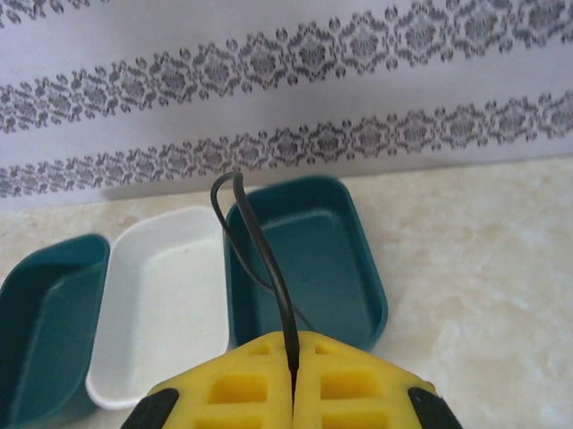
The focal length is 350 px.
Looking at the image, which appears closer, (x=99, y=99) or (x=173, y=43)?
(x=173, y=43)

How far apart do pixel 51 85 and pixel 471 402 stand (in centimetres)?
62.4

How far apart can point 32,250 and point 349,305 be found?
563 millimetres

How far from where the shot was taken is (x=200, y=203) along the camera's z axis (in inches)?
23.27

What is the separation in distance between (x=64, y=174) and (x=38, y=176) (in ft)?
0.17

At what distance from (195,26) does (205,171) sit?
22.9 centimetres

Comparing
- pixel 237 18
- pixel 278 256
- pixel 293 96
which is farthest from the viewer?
pixel 278 256

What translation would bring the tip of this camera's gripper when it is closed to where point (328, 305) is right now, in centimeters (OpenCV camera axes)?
(4.9, 6.9, 33.0)

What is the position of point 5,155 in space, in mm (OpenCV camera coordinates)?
(-470, -105, 583)

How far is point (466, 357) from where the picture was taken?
1.177 ft

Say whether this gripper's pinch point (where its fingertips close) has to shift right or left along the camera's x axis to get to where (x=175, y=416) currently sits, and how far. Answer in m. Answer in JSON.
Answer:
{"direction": "left", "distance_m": 0.019}

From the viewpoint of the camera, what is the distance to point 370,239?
1.549ft

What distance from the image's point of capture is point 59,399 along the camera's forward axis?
42.9cm

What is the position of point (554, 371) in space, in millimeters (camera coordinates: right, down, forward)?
(257, 147, 335)

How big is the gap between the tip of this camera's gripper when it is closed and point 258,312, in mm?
350

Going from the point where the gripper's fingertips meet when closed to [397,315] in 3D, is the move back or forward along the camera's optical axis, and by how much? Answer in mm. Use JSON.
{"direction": "forward", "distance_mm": 308}

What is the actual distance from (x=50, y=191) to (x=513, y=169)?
77.1 cm

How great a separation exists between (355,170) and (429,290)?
213 millimetres

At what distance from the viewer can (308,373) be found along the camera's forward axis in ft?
0.23

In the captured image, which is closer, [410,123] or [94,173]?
[410,123]

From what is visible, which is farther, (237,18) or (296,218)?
(296,218)

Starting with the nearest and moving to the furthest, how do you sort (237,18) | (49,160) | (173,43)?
1. (237,18)
2. (173,43)
3. (49,160)

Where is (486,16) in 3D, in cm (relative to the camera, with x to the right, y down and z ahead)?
(20.5, -20.8, 35.8)

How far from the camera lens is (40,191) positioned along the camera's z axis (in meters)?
0.65

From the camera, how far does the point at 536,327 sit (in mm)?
360

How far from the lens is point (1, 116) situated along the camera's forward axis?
1.701 ft

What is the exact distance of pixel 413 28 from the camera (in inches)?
14.69
